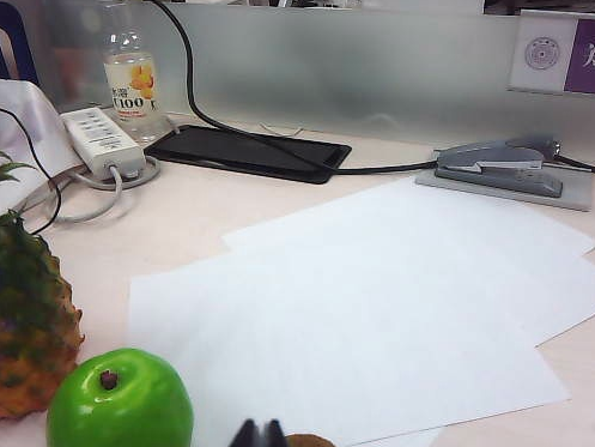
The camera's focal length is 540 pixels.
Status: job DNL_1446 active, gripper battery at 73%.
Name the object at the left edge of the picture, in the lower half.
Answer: It is a pineapple, only partly in view.
how much behind the apple at (119, 423) is the power strip at (102, 142)
Answer: About 14.3 inches.
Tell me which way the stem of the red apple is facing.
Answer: The apple is green rather than red, and its stem end faces up towards the camera.
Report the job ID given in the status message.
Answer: The job ID is DNL_1446.
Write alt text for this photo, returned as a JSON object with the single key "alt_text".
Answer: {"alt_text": "A desk with sheets of white paper, a green apple, a pineapple, a stapler, a power strip and a bottle in front of a frosted divider."}
Which of these two is further from the camera: the spot at pixel (104, 434), the stapler at (502, 164)?
Answer: The stapler at (502, 164).
